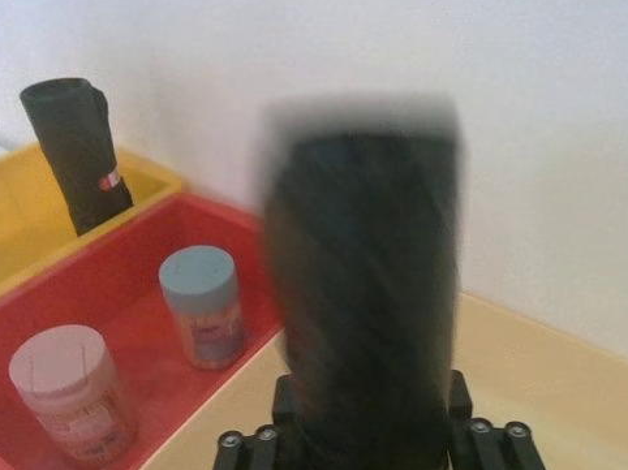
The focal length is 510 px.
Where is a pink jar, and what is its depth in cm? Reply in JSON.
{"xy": [63, 371], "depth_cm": 27.2}
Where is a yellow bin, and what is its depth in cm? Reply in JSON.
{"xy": [1, 225], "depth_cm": 48.0}
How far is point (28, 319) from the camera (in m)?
0.345
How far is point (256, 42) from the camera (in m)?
0.342
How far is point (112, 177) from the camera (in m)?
0.397
